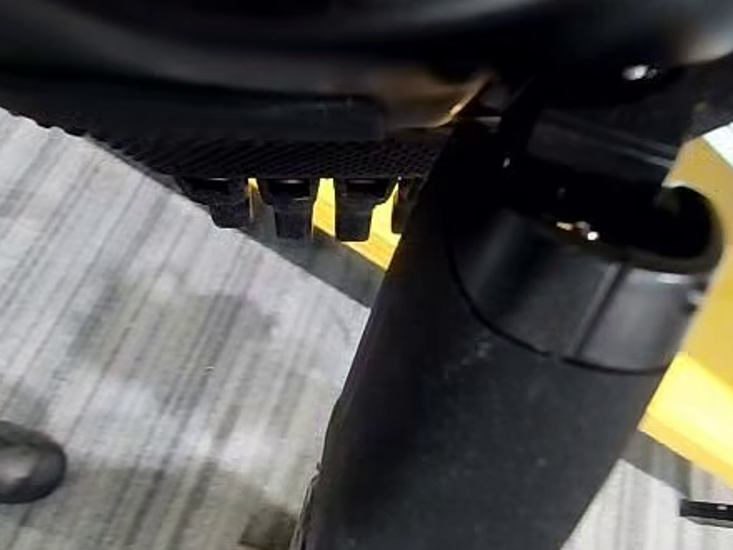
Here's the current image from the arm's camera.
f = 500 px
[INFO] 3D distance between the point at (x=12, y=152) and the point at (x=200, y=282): 24cm
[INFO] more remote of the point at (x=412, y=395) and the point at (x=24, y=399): The point at (x=24, y=399)
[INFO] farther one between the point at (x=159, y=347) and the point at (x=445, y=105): The point at (x=159, y=347)
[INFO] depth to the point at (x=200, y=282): 57cm
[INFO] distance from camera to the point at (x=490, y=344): 6cm
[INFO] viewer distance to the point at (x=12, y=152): 51cm
